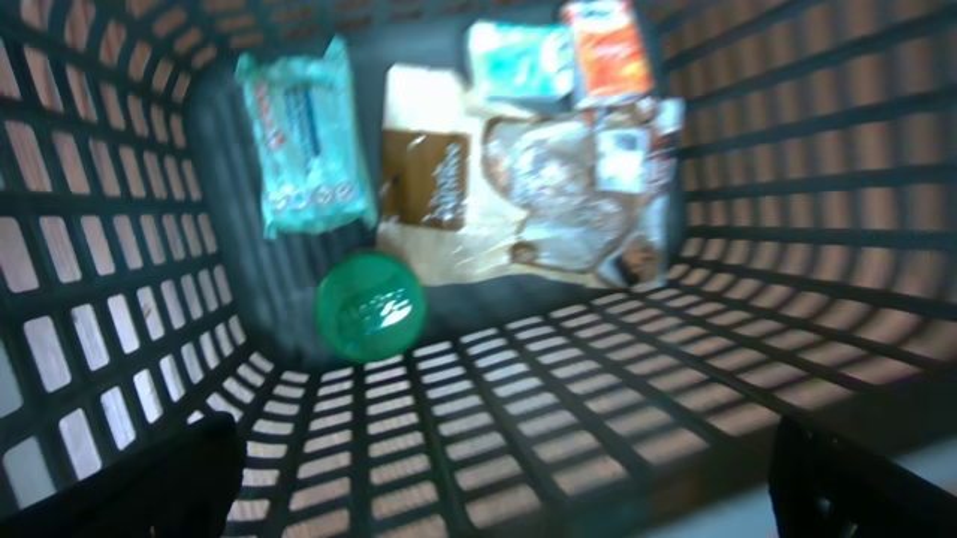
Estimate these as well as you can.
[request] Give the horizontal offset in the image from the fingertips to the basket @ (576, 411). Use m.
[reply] right: 0.048 metres
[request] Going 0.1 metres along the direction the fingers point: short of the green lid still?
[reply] yes
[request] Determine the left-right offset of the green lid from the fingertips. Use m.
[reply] left: 0.065 metres
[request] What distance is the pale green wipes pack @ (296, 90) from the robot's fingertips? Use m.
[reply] around 0.299 metres
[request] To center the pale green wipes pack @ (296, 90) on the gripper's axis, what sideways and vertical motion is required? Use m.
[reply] left: 0.122 metres, up: 0.038 metres
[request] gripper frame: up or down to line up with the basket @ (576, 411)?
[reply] down
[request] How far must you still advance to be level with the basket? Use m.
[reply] around 0.114 metres
